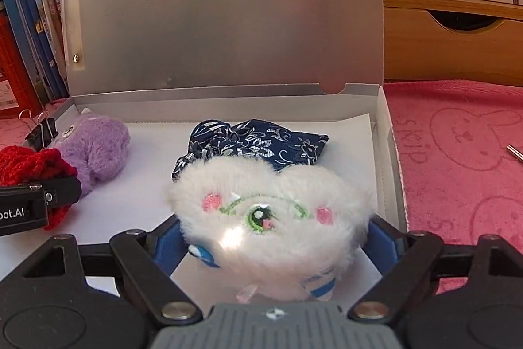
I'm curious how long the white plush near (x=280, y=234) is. 6.8 centimetres
